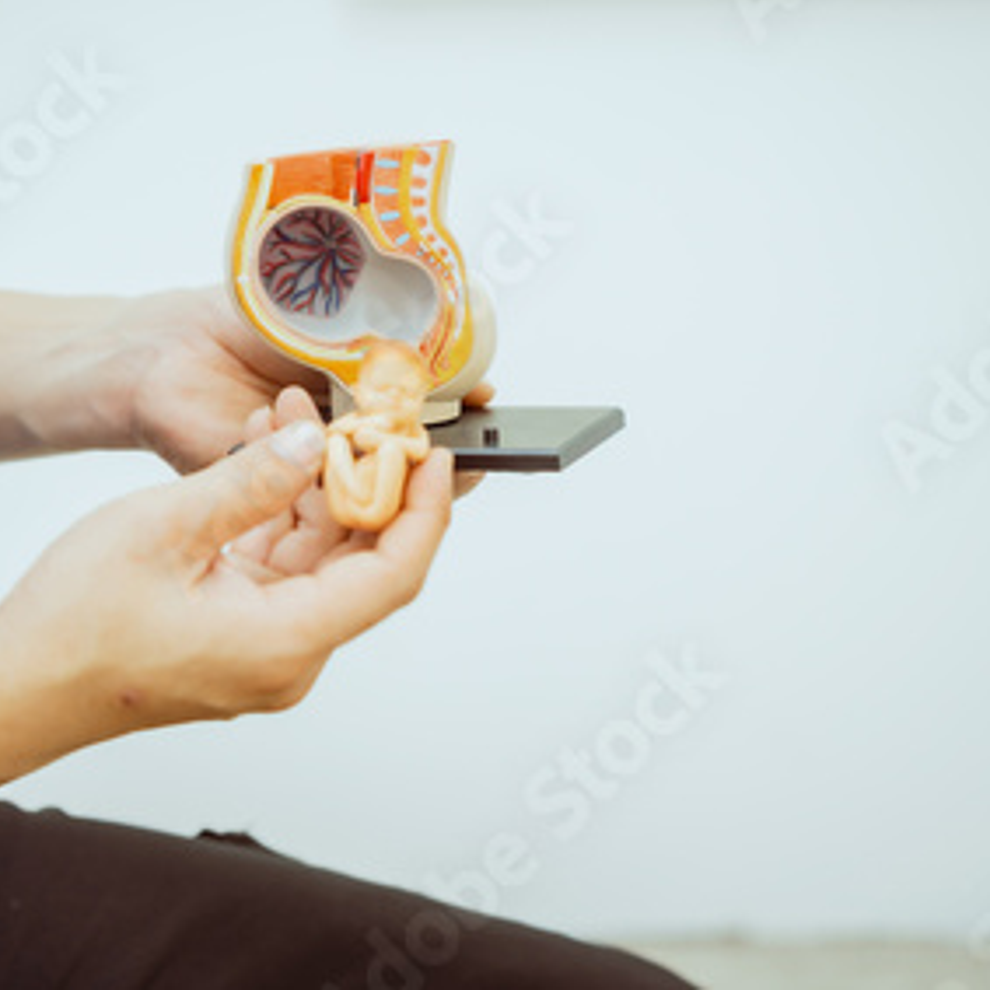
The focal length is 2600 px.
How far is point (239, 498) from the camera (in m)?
0.822
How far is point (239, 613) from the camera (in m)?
0.806
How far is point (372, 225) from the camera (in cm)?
102.6
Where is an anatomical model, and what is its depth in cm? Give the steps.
Pixel: (379, 439)
Opposite edges: (355, 526), (404, 344)
Span in pixels = sqrt((404 - 355)^2 + (526 - 344)^2) = 188 px
Physical span ≈ 6.6 cm
Distance from the camera = focal length * physical span / span in pixels = 2600 * 6.6 / 188 = 91.3 cm
